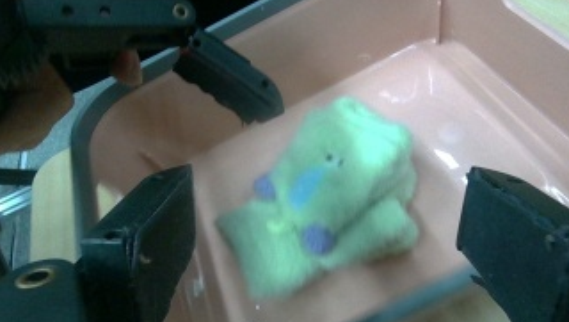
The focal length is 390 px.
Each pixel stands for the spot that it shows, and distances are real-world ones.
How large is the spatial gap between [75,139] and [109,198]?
41 millimetres

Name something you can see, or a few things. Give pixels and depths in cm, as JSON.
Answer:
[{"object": "green glove", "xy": [331, 194], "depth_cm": 19.8}]

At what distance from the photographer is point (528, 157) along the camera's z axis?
0.736 feet

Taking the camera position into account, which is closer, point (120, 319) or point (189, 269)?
point (120, 319)

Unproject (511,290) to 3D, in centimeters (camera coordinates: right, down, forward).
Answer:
(4.7, 2.7, 7.8)

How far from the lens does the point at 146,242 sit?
0.232 ft

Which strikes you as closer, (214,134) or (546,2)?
(546,2)

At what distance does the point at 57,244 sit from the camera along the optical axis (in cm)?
30.0

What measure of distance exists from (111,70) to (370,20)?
0.617 feet

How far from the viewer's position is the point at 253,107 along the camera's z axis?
14.9cm

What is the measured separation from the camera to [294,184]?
21.2 centimetres

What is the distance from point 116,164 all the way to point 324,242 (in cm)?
14.3

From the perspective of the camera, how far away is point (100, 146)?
0.787 ft

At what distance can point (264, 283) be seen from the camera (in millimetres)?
192

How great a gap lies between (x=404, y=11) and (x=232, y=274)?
0.702 ft

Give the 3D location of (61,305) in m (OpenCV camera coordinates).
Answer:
(-0.033, 0.022, 0.057)

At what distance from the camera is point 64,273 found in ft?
0.211

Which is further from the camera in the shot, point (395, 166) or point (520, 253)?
point (395, 166)
